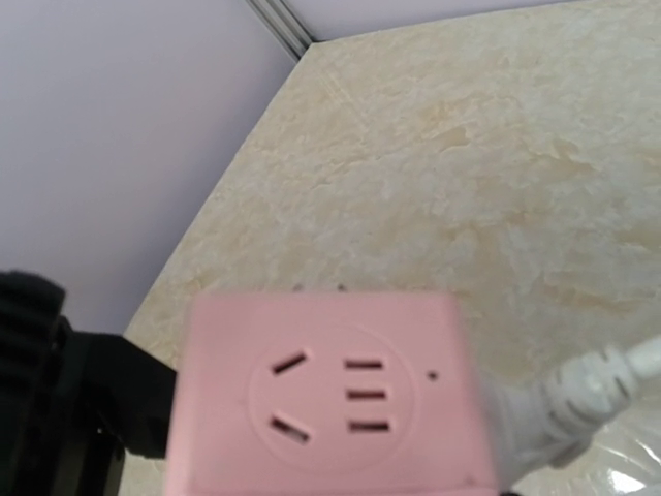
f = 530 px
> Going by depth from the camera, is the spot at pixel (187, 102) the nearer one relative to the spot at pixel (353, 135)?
Nope
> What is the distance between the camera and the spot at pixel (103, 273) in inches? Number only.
25.4
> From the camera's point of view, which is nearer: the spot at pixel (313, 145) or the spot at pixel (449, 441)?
spot at pixel (449, 441)
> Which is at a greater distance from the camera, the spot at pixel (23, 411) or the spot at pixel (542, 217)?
spot at pixel (542, 217)
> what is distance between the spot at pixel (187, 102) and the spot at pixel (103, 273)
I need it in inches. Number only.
10.0
